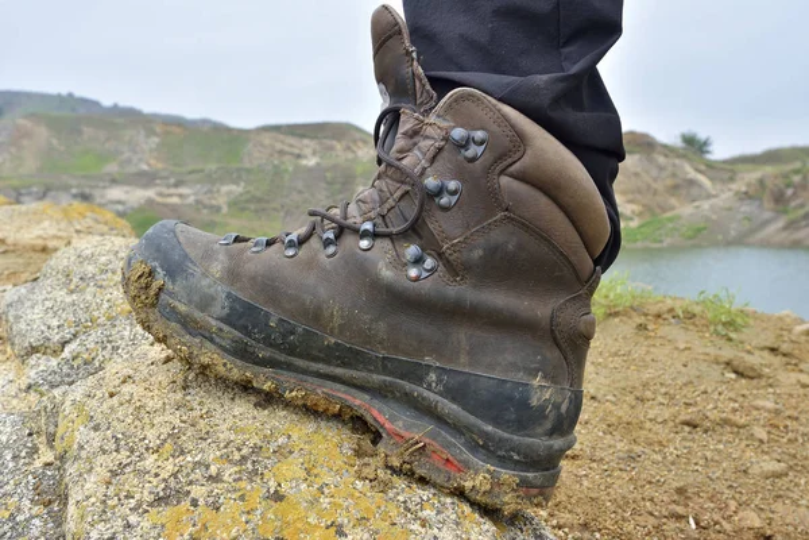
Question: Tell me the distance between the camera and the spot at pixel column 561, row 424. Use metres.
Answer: 0.425

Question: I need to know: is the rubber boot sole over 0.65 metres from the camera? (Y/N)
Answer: N.

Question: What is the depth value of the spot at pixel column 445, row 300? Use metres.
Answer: 0.420

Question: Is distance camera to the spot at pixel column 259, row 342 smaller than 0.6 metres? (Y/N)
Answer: Y.

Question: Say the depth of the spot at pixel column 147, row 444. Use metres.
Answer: 0.414

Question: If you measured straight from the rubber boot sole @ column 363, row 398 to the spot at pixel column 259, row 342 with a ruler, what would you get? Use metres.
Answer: 0.077

